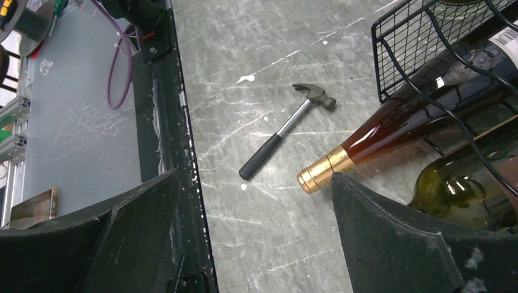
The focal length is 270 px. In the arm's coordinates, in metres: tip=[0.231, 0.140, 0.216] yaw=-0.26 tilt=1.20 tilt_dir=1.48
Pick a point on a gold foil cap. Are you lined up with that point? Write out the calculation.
Gold foil cap: at (313, 177)
Going straight down, the gripper lands at: (328, 204)
Gap right in the image ≈ -0.005 m
Gap up in the image ≈ 0.026 m
Image right, in the arm's axes = (cos(yaw), sin(yaw)) = (cos(-0.26), sin(-0.26)) = (0.966, -0.257)
Image up, in the arm's axes = (-sin(yaw), cos(yaw)) = (0.257, 0.966)
Move = gap right × image right + gap up × image up = -0.005 × (0.966, -0.257) + 0.026 × (0.257, 0.966) = (0.002, 0.026) m
Target = tip + move = (0.231, 0.140) + (0.002, 0.026) = (0.233, 0.166) m
Length of the move = √(0.002² + 0.026²) = 0.026 m
Lined up (within 0.02 m)? 0.026 ≥ 0.02, so no
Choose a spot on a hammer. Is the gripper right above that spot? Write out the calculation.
Hammer: at (317, 97)
Going straight down, the gripper lands at: (328, 204)
Gap right in the image ≈ -0.002 m
Gap up in the image ≈ 0.140 m
Image right, in the arm's axes = (cos(yaw), sin(yaw)) = (cos(-0.26), sin(-0.26)) = (0.966, -0.257)
Image up, in the arm's axes = (-sin(yaw), cos(yaw)) = (0.257, 0.966)
Move = gap right × image right + gap up × image up = -0.002 × (0.966, -0.257) + 0.140 × (0.257, 0.966) = (0.034, 0.136) m
Target = tip + move = (0.231, 0.140) + (0.034, 0.136) = (0.265, 0.276) m
Length of the move = √(0.034² + 0.136²) = 0.140 m
Lined up (within 0.02 m)? 0.140 ≥ 0.02, so no
